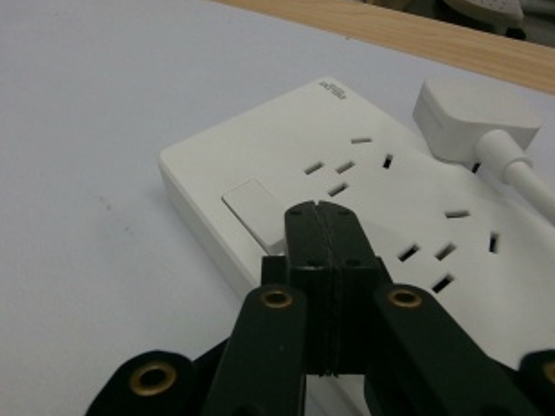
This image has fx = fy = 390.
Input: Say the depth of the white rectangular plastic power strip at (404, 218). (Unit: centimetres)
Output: Somewhere near 12.2 cm.
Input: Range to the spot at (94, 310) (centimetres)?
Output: 13.2 cm or so.
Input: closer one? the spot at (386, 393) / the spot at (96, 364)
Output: That would be the spot at (386, 393).
